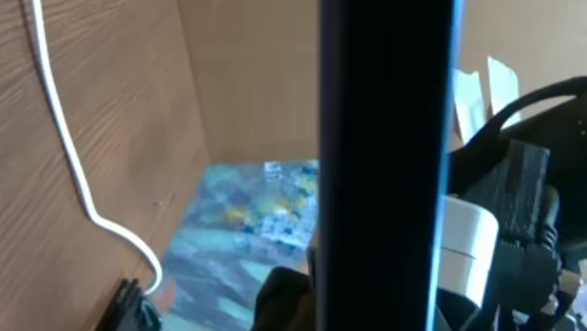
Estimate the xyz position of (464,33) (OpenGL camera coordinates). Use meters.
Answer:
(0.293, 0.225, -0.933)

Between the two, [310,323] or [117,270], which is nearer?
[310,323]

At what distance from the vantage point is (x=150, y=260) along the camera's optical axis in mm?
791

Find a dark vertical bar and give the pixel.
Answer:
(387,65)

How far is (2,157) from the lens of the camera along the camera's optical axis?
1.686 feet

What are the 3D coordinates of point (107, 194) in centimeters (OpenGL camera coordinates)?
(-21.8, -3.2, -69.7)

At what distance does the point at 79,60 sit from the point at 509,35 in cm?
67.8

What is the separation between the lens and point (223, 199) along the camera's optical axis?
115.0cm

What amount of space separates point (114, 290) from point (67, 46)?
0.289 m

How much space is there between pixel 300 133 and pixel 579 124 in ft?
2.817

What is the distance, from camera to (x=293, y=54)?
982 mm

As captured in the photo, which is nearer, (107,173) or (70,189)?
(70,189)

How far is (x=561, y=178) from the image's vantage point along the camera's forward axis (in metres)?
0.212

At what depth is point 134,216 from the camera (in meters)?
0.770

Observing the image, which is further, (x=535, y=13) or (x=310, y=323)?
(x=535, y=13)

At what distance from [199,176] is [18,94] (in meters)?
0.508

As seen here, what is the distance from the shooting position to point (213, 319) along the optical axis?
129.9cm

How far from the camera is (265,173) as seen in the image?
111.4cm
